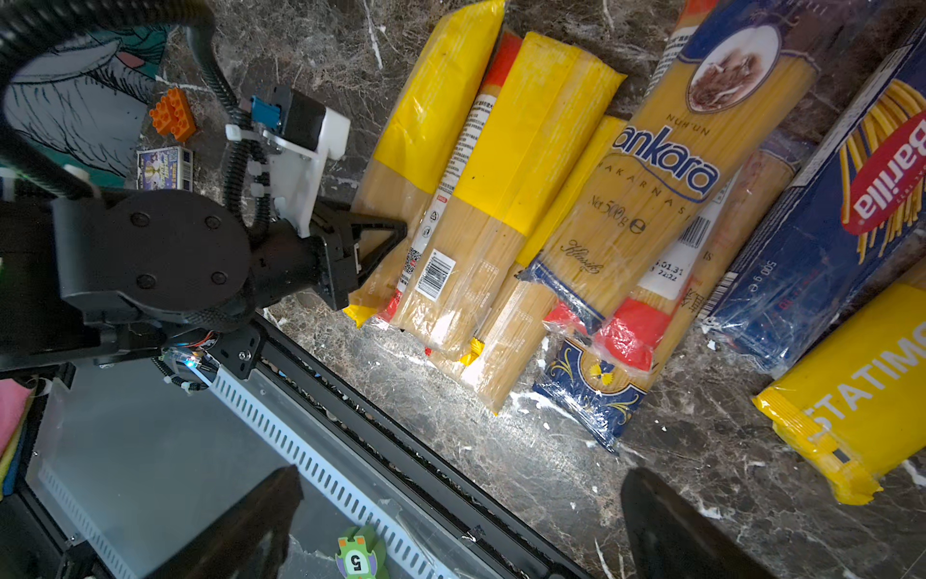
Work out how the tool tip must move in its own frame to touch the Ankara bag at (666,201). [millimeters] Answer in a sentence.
In the gripper's own frame, the offset from the fingertips to the Ankara bag at (666,201) is 139mm right, 45mm up and 155mm forward.
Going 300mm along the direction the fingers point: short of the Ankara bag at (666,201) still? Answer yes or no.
No.
